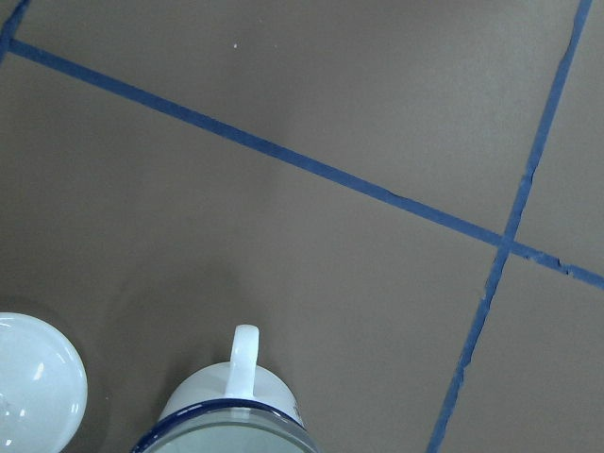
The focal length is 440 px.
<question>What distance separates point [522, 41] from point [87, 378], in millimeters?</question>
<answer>416</answer>
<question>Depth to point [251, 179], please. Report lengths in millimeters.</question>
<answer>322</answer>
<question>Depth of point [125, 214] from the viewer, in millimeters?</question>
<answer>311</answer>
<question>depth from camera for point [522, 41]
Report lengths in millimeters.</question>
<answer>351</answer>
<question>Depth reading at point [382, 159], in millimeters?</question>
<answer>334</answer>
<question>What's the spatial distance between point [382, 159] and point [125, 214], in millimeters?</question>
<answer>193</answer>
